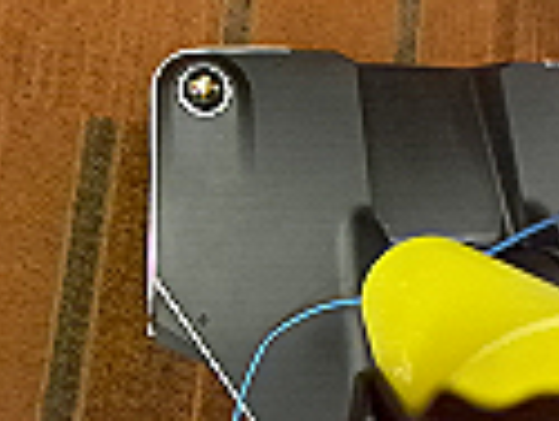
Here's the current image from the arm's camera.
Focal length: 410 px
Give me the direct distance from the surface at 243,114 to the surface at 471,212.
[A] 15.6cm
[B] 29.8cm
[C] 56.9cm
B
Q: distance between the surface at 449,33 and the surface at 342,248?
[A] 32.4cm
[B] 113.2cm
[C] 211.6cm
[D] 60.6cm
D
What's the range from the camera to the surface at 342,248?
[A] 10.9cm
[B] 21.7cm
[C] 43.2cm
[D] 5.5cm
C
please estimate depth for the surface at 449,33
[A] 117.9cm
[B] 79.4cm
B
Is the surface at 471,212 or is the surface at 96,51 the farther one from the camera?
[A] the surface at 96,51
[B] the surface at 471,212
A
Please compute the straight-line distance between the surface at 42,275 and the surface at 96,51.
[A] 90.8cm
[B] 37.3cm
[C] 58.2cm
B
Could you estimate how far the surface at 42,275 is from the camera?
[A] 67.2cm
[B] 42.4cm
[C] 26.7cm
A
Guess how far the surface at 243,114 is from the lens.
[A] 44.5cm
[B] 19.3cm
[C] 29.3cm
A
